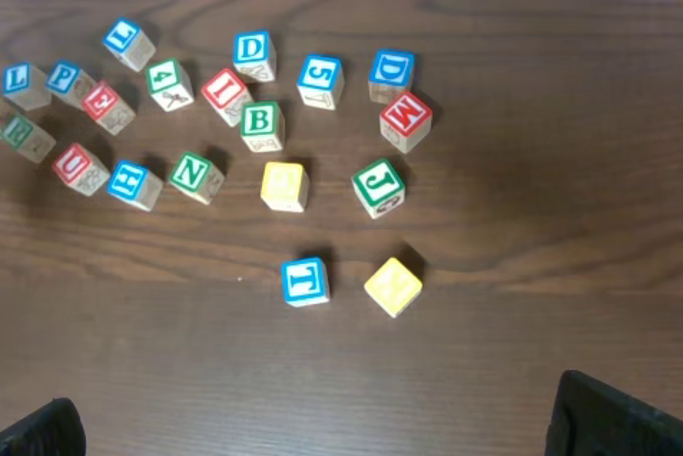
Scanning the photo from top to bottom, which of the yellow cube at (284, 192) or the blue block at (305, 288) would you reach first?
A) the blue block B) the yellow cube
=> B)
If each object's y is its pixel distance from the top edge of the image, which is nearer zero, the yellow cube at (284, 192) or the blue block at (305, 288)?
A) the yellow cube B) the blue block
=> A)
